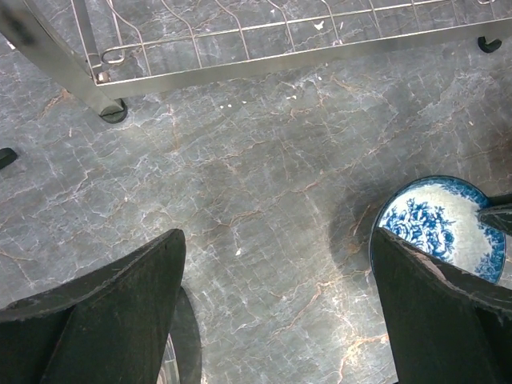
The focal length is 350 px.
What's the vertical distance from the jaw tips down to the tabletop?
I'd estimate 164 millimetres.
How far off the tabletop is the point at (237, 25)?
Its height is 0 millimetres.
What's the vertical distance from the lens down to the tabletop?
The camera is at 312 millimetres.
